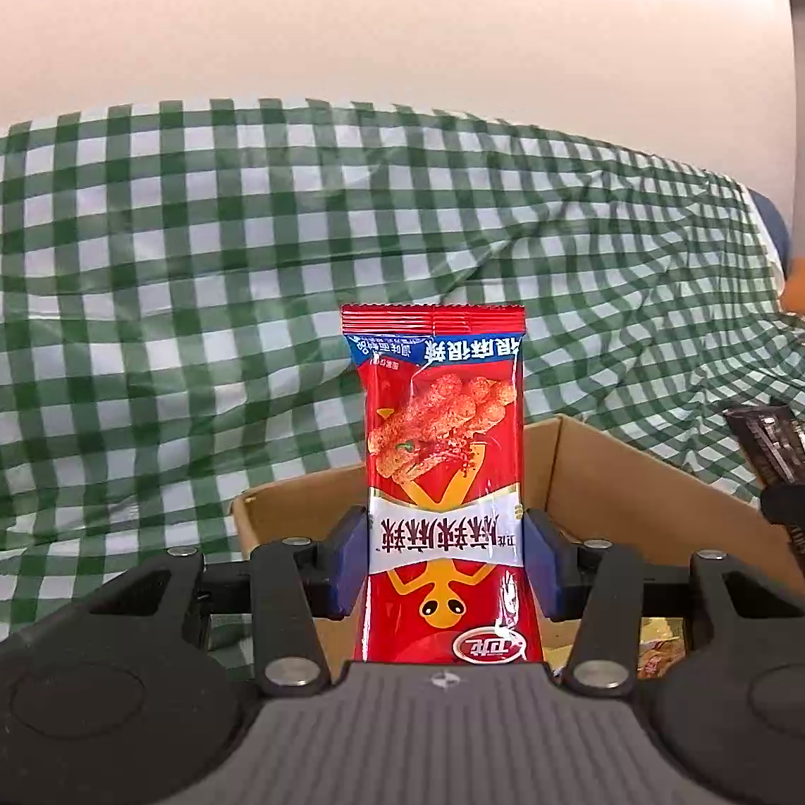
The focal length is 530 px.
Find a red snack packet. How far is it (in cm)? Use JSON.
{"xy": [449, 594], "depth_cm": 14.0}
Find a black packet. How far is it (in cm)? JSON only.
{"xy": [770, 435], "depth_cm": 22.0}
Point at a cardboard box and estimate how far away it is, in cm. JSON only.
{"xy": [602, 489], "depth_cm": 41.5}
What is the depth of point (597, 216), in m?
0.79
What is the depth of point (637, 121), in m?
0.99
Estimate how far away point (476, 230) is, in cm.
66.8
